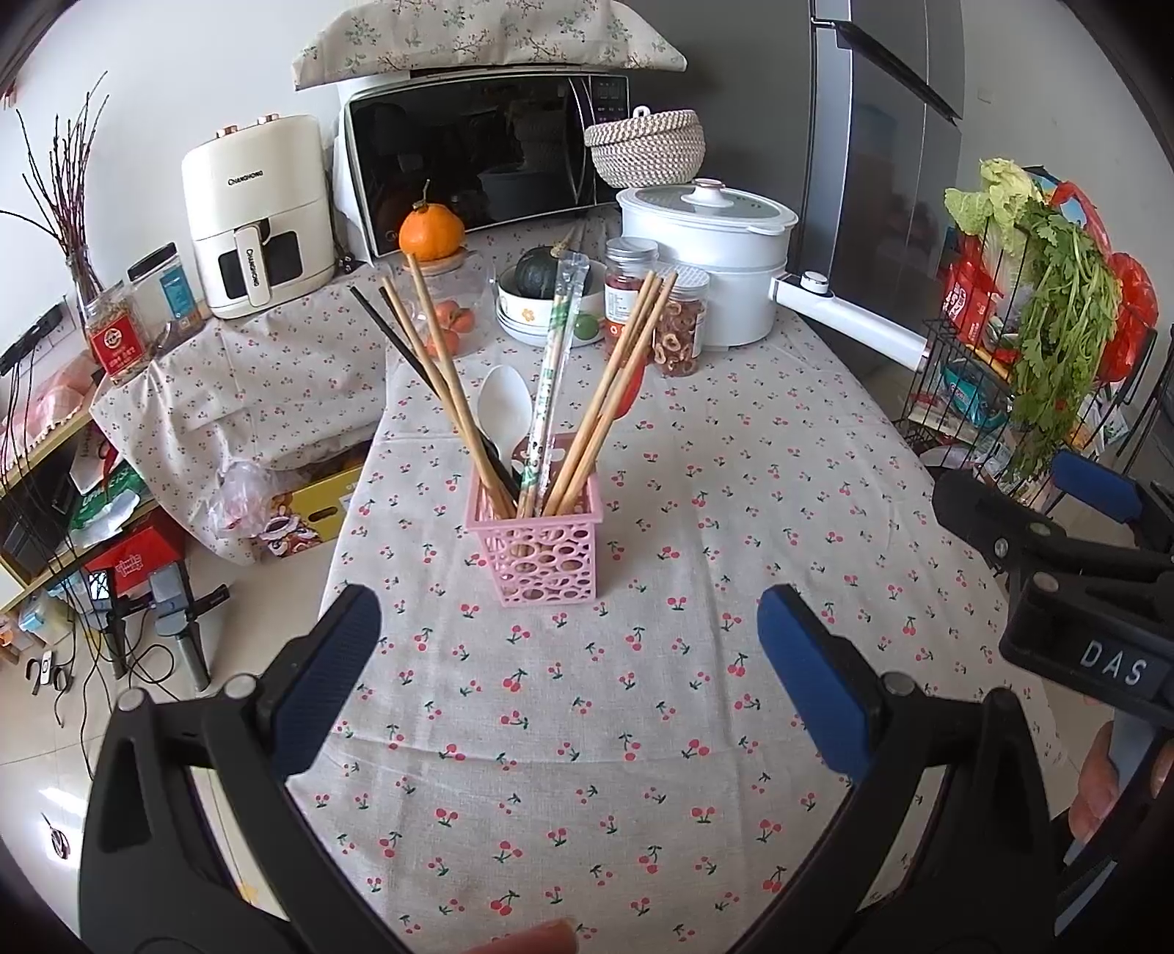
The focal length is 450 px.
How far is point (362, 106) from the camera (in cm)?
39.9
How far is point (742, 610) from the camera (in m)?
0.297
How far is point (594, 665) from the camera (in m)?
0.278
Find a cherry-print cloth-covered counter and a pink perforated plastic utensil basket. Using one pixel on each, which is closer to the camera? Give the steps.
Cherry-print cloth-covered counter: at (588, 734), depth ≈ 24.2 cm
Pink perforated plastic utensil basket: at (541, 547), depth ≈ 26.9 cm
Compare the depths: 24.2 < 26.9
Closer: cherry-print cloth-covered counter
